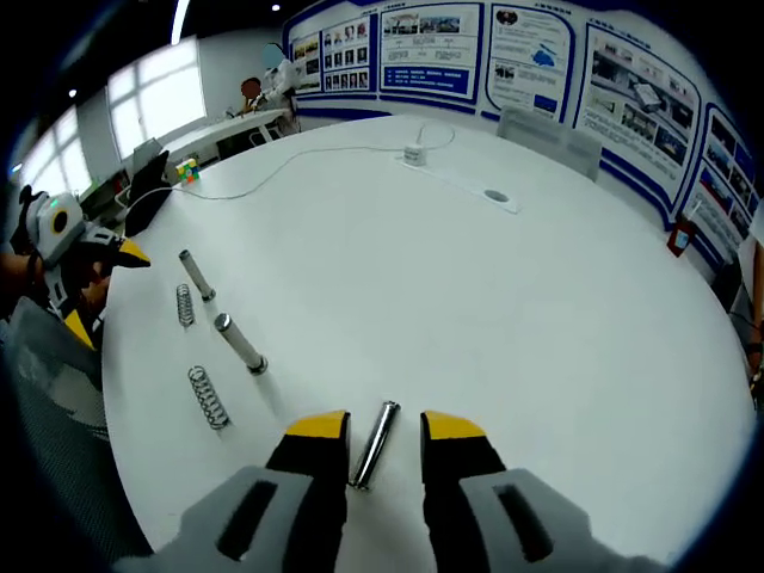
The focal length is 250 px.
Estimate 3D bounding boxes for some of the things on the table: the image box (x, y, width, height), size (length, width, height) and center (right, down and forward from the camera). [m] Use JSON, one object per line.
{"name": "metal pin", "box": [214, 313, 53, 62], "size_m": [0.013, 0.009, 0.059], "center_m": [-0.090, 0.040, 0.143]}

